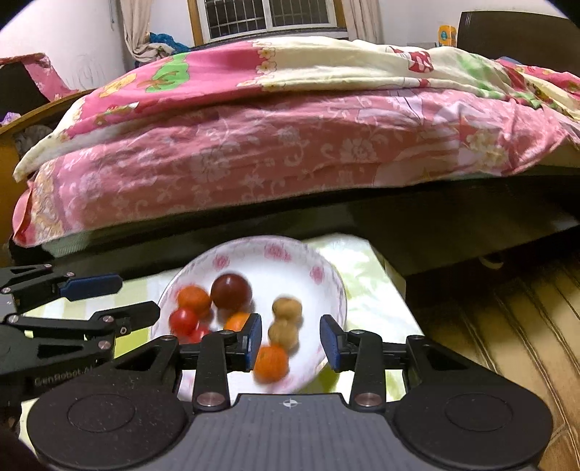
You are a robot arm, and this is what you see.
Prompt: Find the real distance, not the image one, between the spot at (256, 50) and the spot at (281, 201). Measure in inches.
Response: Roughly 8.5 in in a straight line.

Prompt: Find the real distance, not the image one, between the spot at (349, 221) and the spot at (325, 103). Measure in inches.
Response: Roughly 5.7 in in a straight line.

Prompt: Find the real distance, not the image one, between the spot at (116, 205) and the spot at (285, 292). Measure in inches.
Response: Roughly 9.0 in in a straight line.

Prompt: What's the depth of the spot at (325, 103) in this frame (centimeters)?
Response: 26.7 cm, roughly.

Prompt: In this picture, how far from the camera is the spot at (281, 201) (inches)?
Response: The camera is 12.0 in from the spot at (281, 201).

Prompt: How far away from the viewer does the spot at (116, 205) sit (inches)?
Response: I'd say 10.7 in.

